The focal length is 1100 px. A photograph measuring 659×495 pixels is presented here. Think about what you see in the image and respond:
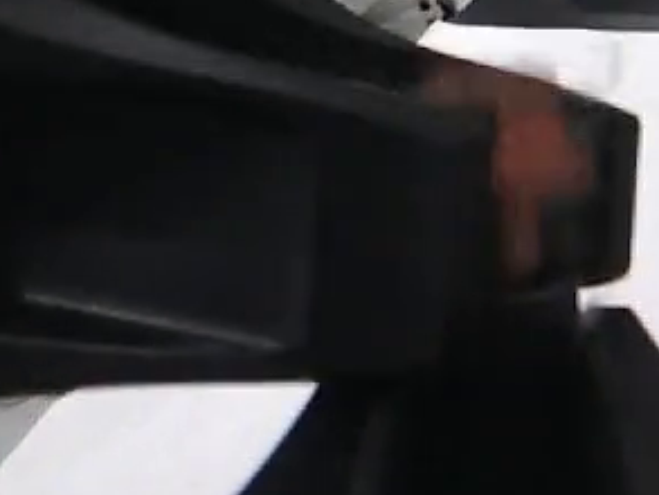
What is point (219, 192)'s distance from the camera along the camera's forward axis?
102mm

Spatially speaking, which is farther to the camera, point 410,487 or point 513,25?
point 513,25

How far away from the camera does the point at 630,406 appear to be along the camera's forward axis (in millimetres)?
100

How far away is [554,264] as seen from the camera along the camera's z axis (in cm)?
10.6

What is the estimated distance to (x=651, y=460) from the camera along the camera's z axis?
0.092 meters

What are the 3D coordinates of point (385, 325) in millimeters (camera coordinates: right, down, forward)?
(5, 7, 97)

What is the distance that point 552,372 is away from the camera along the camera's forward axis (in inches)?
4.19

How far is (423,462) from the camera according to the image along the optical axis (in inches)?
4.31

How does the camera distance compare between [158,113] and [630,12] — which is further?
[630,12]

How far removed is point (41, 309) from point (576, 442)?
53mm

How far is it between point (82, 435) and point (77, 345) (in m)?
0.587

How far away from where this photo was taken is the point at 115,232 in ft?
0.355

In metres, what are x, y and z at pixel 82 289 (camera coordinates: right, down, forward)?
(-0.023, 0.004, 0.112)

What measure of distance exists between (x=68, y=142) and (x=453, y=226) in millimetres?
39

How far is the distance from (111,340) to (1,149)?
2.1cm

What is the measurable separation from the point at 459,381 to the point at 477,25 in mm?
731

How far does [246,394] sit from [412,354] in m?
0.523

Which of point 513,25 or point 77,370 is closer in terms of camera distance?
point 77,370

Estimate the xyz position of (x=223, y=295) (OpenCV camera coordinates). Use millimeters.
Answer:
(-9, 4, 104)

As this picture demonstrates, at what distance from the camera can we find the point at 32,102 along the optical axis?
0.107 metres

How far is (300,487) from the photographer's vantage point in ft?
0.310
